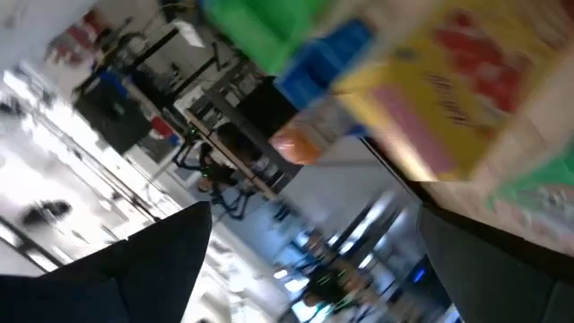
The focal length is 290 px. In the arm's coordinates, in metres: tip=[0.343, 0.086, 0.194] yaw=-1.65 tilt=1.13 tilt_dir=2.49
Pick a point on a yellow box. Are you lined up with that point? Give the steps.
Yellow box: pixel (457, 90)
Going straight down, the gripper lands at: (490, 58)
Error right in the picture: about 0.000 m
Error up in the picture: about -0.006 m
Picture right, in the arm's axes = (cos(yaw), sin(yaw)) = (cos(-1.65), sin(-1.65)) = (-0.079, -0.997)
Picture up, in the arm's axes = (-sin(yaw), cos(yaw)) = (0.997, -0.079)
Move = error right * picture right + error up * picture up = 0.000 * (-0.079, -0.997) + (-0.006) * (0.997, -0.079) = (-0.006, 0.000) m
Target = tip + move = (0.343, 0.086) + (-0.006, 0.000) = (0.337, 0.086) m
Length of the move = sqrt((-0.006)^2 + 0.000^2) = 0.006 m
Lined up (within 0.02 m)? 0.006 < 0.02, so yes
